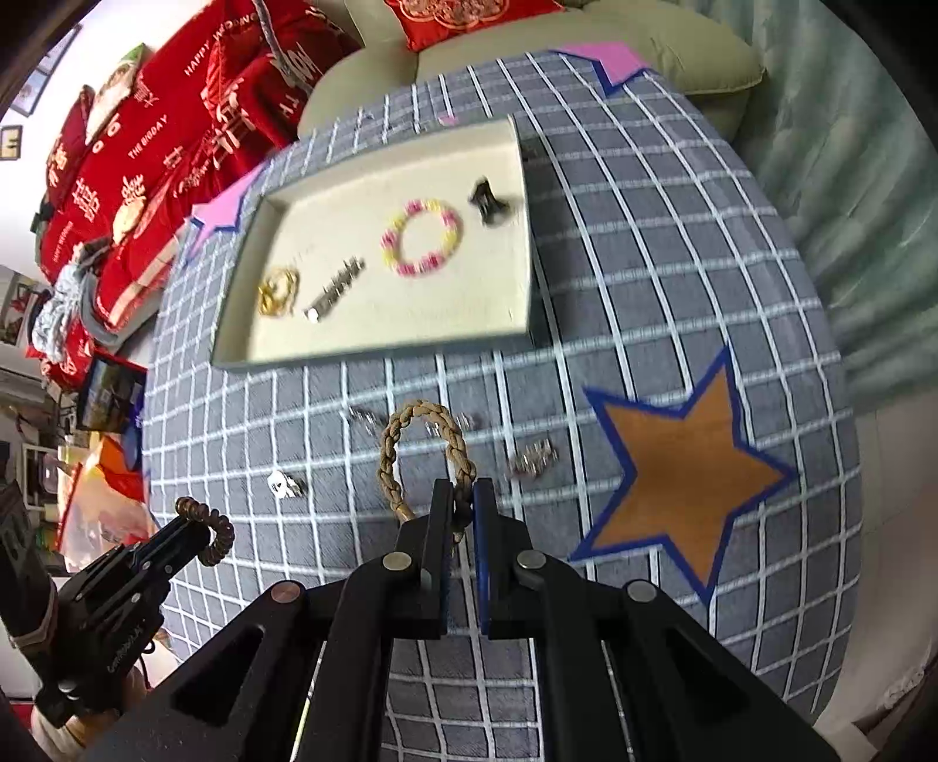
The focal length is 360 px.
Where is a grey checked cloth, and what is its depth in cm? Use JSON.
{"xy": [666, 258], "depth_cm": 20.8}
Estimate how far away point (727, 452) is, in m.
0.17
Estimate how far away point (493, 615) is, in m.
0.06
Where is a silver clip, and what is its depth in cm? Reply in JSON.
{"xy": [539, 456], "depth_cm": 21.1}
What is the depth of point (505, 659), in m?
0.19
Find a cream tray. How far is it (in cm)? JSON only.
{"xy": [330, 218], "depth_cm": 30.9}
